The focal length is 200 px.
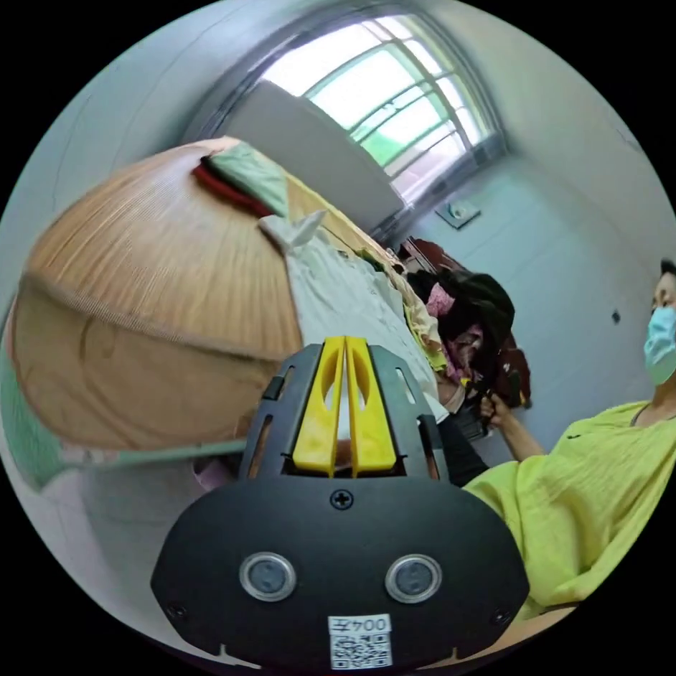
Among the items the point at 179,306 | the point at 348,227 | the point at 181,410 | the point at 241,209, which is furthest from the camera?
the point at 348,227

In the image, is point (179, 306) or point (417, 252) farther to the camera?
point (417, 252)

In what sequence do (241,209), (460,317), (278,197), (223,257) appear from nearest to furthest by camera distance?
(223,257) → (241,209) → (278,197) → (460,317)

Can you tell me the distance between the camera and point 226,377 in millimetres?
219

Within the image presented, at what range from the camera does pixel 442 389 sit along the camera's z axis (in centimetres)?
96.6

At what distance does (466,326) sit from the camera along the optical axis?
1.063m

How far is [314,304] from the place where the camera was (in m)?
0.432

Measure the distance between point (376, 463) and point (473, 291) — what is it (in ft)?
4.461

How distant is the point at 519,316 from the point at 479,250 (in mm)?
961

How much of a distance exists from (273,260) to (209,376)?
1.022 ft

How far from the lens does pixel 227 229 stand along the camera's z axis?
36.7 centimetres

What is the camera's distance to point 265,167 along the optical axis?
0.588 meters

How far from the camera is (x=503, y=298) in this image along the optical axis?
3.375ft

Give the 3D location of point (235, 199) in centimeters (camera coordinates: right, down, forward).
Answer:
(-29.3, -39.8, 46.0)

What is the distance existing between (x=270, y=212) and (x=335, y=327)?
42.8 centimetres

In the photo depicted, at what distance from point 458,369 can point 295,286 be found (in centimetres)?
108.0

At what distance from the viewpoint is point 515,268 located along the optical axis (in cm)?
168.2

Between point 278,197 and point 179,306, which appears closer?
point 179,306

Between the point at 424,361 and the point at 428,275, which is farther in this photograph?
the point at 428,275

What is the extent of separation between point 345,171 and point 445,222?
152.3cm

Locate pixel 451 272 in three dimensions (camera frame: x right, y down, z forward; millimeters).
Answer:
(741, -437, 1176)

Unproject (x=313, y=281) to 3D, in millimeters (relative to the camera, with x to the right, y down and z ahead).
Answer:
(-61, -139, 490)

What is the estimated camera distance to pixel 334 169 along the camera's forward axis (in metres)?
1.936
